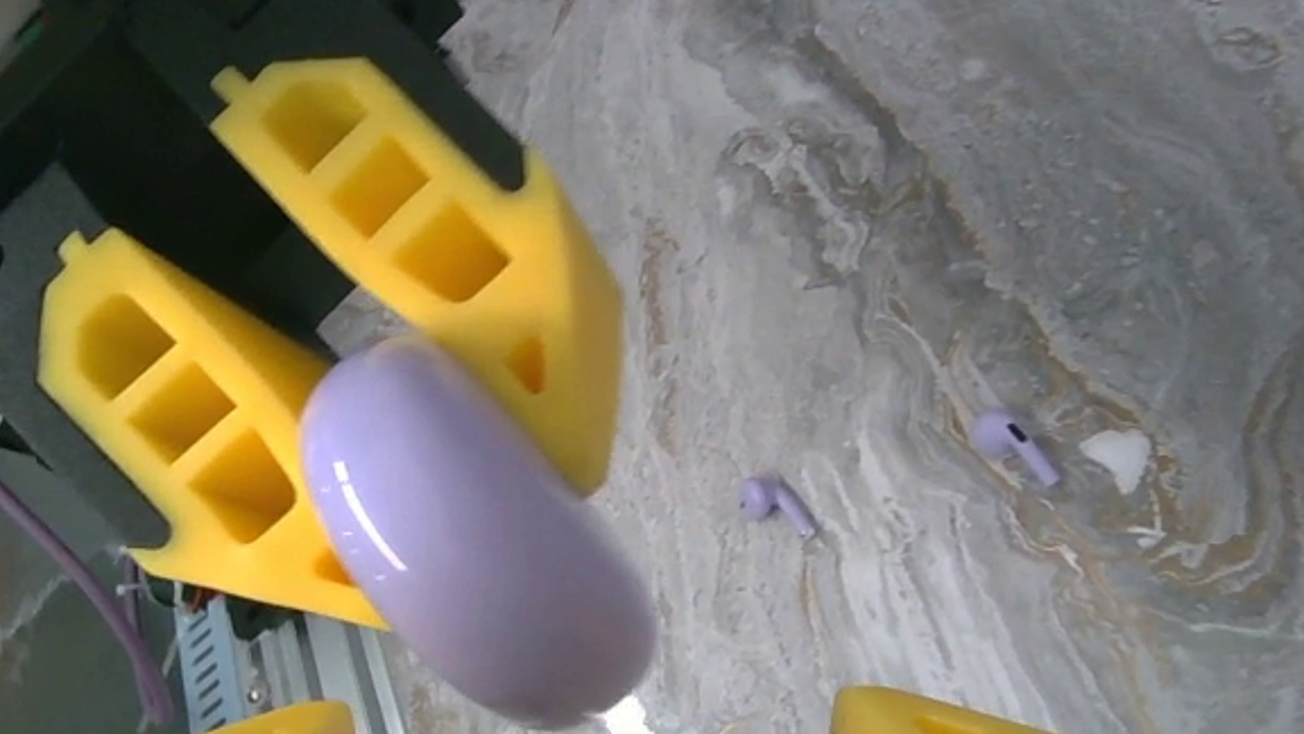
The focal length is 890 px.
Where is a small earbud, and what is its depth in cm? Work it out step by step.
Pixel: (764, 494)
Endpoints: (740, 489), (811, 515)
Size in the image = √((811 − 740)² + (515 − 489)²) = 76 px
Real size ≈ 2.8 cm
Distance = focal length × real size ÷ size in the image = 890 × 2.8 ÷ 76 = 32.8 cm
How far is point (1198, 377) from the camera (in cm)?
28.0
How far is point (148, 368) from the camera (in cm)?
11.9
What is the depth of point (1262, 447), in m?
0.264
